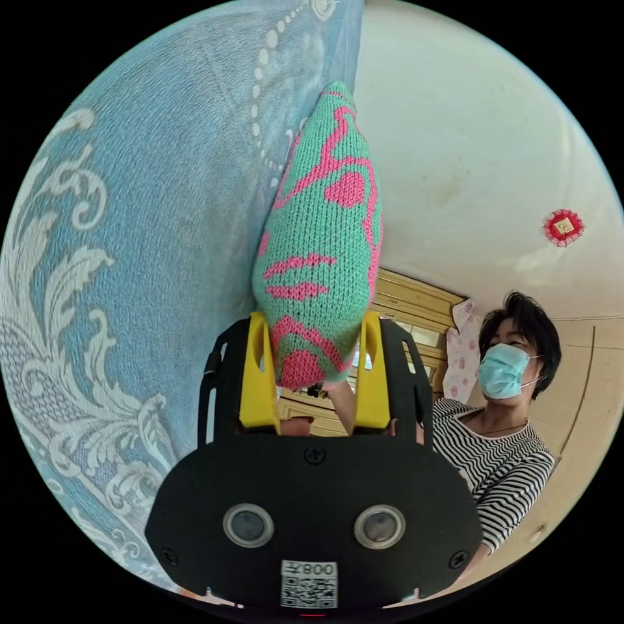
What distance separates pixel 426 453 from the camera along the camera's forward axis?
0.146 ft

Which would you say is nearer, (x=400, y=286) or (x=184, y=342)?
(x=184, y=342)

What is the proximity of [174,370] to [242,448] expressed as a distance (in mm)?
95

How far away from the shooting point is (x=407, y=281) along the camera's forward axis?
1.822 meters

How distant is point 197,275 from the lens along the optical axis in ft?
0.361

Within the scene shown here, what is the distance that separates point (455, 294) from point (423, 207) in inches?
59.74

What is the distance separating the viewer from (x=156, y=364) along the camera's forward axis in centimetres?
8.6

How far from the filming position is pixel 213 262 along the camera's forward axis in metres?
0.124

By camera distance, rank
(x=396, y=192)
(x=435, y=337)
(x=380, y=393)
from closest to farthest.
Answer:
1. (x=380, y=393)
2. (x=396, y=192)
3. (x=435, y=337)

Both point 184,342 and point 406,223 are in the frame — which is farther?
point 406,223

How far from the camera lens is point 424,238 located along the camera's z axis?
107.8 cm

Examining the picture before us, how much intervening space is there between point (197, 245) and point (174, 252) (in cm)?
2.1

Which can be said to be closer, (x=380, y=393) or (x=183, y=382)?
(x=380, y=393)

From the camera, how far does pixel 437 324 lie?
1.785 meters

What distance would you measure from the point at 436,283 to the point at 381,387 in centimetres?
218.7

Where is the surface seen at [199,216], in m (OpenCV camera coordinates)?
(-0.074, -0.065, 0.093)

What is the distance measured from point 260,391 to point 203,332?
0.305ft

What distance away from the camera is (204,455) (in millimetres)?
44

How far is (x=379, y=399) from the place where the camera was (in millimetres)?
69

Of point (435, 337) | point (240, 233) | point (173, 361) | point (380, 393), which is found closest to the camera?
point (380, 393)

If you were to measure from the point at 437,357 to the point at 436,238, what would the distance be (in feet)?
4.556

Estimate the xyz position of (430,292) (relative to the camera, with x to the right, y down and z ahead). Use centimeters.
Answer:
(131.1, -28.5, 180.0)

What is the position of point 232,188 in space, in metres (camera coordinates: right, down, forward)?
(-0.063, -0.099, 0.111)
